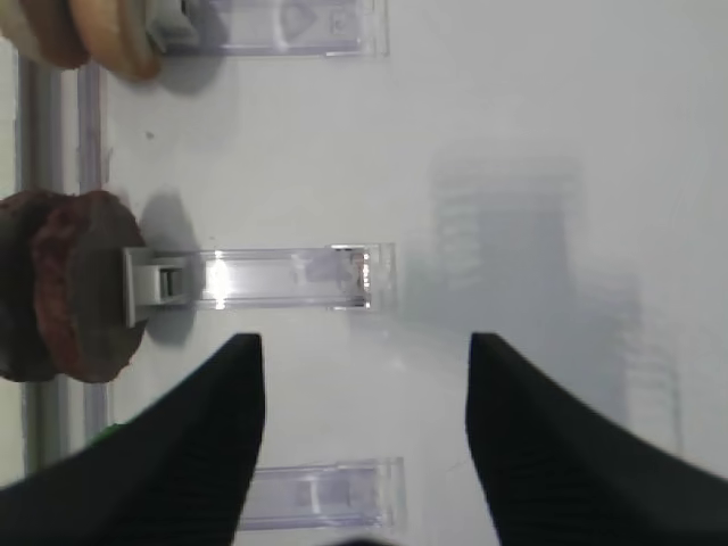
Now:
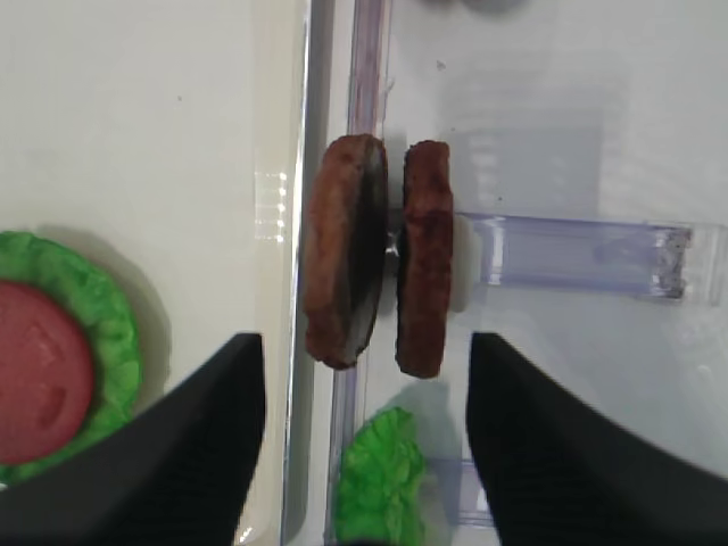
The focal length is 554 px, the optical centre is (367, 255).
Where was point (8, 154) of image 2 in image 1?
out of view
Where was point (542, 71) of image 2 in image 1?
[230, 134]
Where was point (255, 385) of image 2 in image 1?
on the gripper
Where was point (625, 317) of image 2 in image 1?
[325, 326]
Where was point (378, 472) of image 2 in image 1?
hidden
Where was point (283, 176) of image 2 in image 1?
hidden
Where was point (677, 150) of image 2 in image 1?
[344, 187]
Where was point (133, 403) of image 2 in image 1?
out of view
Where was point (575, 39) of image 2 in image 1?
[252, 108]
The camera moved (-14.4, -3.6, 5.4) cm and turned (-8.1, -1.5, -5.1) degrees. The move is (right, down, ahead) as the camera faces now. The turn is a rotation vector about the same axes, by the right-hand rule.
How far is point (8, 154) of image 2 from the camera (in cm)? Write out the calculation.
Same point in image 1: out of view, so can't triangulate
Depth ≈ 26.9 cm
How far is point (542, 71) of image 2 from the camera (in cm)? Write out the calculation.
Same point in image 1: (230, 134)
Lens distortion: small
With the camera's turn undone = (230, 134) rotated by (8.1, 1.5, 5.1) degrees = (255, 38)
Shift in x = 255 - 542 = -287 px
Pixels from centre = 255 - 367 = -112 px
Depth = (focal length × move right - pixels from centre × move ahead) / shift = (554 × (-14.4) - (-112) × 5.4) / (-287) = (-7977.6 - (-604.8)) / (-287) = -7372.8 / (-287) = 25.7 cm
